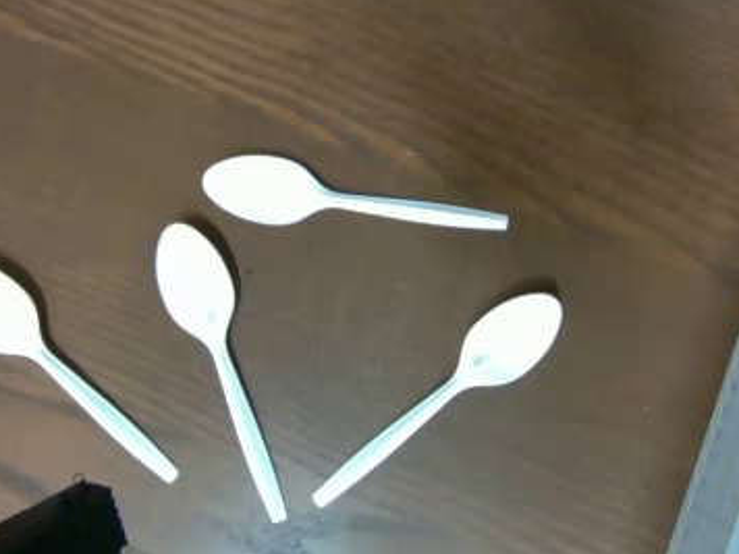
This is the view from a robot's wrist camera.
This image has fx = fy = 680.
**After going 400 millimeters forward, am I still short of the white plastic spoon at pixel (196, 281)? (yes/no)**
no

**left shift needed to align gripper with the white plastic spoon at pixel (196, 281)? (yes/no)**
yes

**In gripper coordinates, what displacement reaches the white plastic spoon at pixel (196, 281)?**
126 millimeters left / 89 millimeters down / 259 millimeters forward

